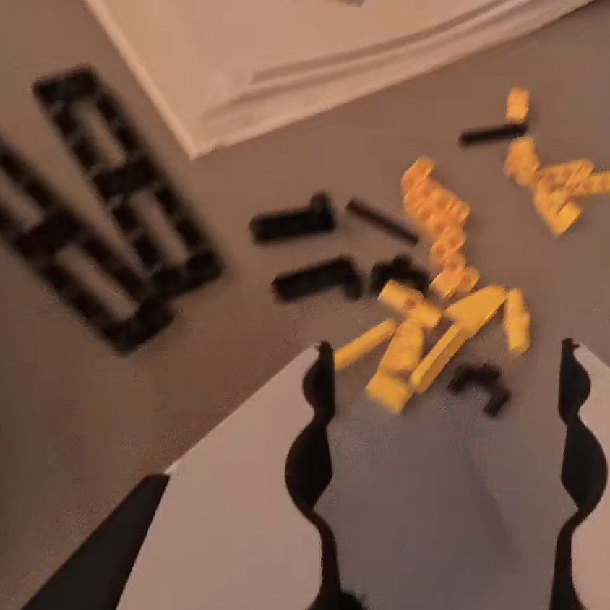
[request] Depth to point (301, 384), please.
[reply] Point (301, 384) sits about 116 millimeters away.
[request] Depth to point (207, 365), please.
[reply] Point (207, 365) sits about 221 millimeters away.
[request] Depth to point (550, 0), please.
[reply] Point (550, 0) sits about 295 millimeters away.
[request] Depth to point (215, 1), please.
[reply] Point (215, 1) sits about 302 millimeters away.
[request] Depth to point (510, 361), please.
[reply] Point (510, 361) sits about 214 millimeters away.
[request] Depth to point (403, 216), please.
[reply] Point (403, 216) sits about 248 millimeters away.
